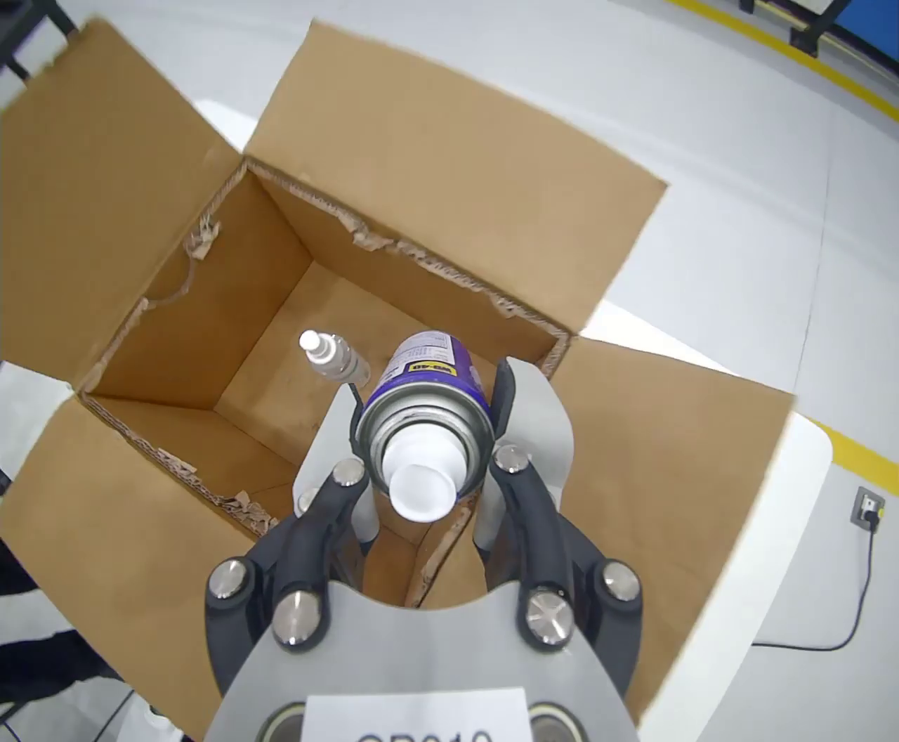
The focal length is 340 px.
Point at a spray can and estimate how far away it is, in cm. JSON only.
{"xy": [425, 431], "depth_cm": 8.5}
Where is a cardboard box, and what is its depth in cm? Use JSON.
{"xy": [395, 197], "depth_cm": 25.1}
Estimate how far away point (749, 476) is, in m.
0.15
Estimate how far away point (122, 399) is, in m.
0.28
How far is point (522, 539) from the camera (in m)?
0.07
